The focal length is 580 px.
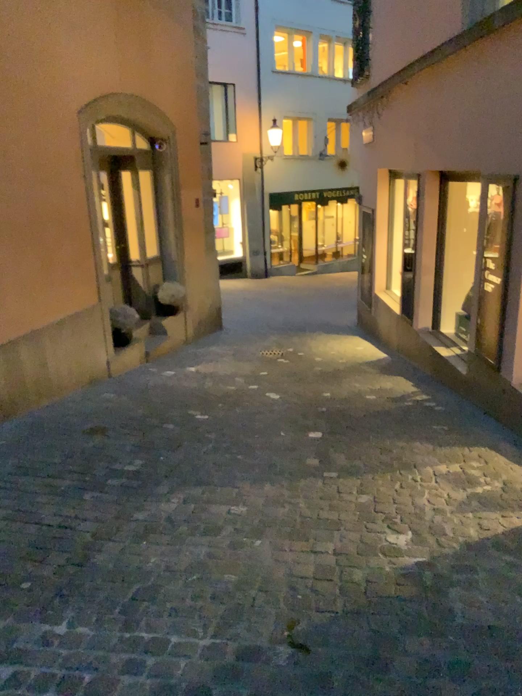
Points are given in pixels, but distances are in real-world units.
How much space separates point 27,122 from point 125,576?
3831 millimetres

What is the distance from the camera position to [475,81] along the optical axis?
4477 mm

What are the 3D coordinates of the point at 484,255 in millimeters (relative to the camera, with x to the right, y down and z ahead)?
(1775, -671, 4586)

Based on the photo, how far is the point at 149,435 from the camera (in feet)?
14.1

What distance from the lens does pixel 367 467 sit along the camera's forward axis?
3.58 meters

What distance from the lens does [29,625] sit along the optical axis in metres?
2.14

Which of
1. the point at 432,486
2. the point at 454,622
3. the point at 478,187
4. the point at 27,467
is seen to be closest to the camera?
the point at 454,622

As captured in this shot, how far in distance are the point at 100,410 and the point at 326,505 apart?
2.54m

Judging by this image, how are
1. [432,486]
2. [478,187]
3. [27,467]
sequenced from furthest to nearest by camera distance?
[478,187]
[27,467]
[432,486]

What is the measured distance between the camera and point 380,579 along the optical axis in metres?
2.35

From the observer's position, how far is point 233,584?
235 cm

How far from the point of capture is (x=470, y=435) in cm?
411

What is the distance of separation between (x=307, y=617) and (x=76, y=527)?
133 cm

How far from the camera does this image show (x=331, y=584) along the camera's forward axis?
232 cm

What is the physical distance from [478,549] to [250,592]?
1.04 m

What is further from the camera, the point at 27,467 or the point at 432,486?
the point at 27,467

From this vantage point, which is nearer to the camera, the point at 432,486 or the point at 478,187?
the point at 432,486

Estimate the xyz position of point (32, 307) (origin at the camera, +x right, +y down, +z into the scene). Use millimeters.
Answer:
(-1918, -280, 4887)

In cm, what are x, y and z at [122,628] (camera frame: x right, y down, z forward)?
(-50, 104, 209)

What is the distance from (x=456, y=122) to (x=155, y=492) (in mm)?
3820

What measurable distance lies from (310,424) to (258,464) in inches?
36.0

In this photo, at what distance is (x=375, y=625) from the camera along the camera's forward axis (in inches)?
81.0
